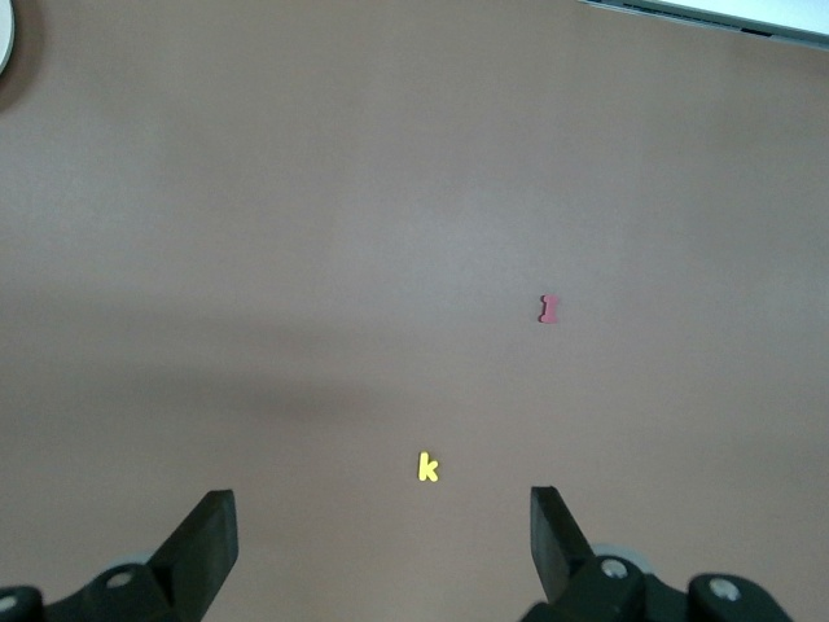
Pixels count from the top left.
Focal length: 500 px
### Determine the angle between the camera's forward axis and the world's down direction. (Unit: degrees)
5

